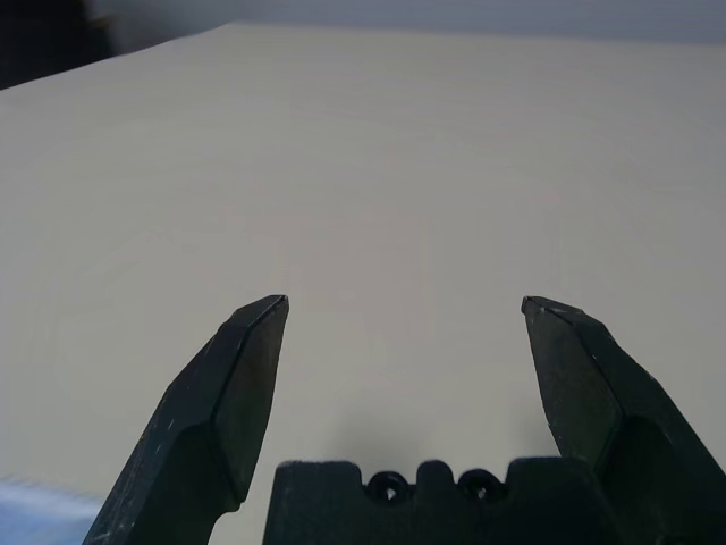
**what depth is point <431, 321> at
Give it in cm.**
That's 21.8 cm.

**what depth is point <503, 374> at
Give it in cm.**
That's 19.1 cm.

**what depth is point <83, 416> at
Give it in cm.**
That's 17.9 cm.

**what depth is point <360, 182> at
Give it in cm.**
That's 34.5 cm.

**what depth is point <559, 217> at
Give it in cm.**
That's 29.5 cm.

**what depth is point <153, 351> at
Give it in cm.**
That's 20.7 cm.

